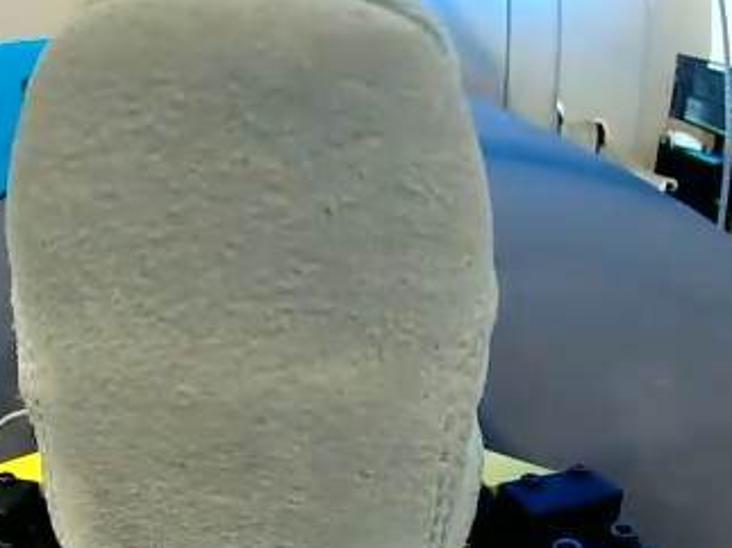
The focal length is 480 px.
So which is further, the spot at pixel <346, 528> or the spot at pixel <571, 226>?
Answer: The spot at pixel <571, 226> is further away.
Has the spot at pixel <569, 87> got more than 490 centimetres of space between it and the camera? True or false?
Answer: False.
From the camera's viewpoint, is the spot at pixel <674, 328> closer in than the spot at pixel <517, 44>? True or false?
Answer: True.
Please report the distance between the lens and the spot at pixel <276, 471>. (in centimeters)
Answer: That's 5 centimetres.
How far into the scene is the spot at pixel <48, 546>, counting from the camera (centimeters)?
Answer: Somewhere near 6 centimetres.
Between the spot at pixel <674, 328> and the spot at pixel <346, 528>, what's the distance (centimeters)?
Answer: Around 23 centimetres.
